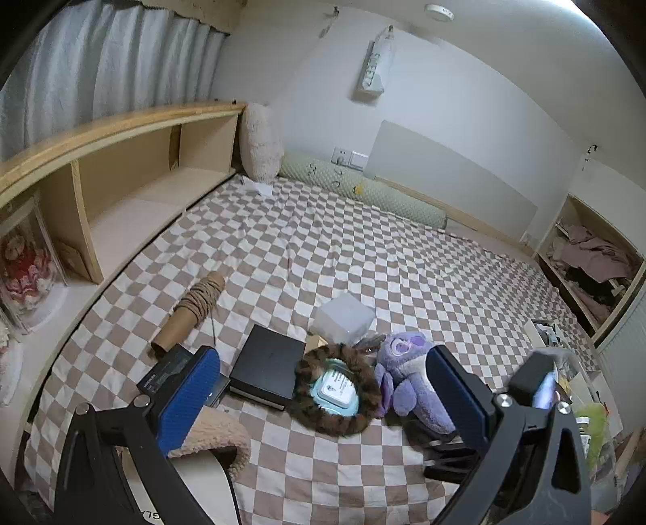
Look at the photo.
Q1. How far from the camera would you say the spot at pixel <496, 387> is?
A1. Approx. 47.2 cm.

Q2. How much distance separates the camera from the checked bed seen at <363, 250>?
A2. Approx. 78.2 cm.

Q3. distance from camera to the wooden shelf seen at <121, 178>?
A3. Approx. 53.9 cm.

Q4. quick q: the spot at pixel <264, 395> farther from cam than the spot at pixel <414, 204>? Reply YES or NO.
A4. NO.

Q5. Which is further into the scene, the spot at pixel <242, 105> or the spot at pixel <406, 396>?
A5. The spot at pixel <242, 105>.

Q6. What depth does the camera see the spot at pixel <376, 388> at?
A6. Approx. 37.6 cm.

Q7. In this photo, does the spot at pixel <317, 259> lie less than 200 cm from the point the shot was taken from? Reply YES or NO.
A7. YES.

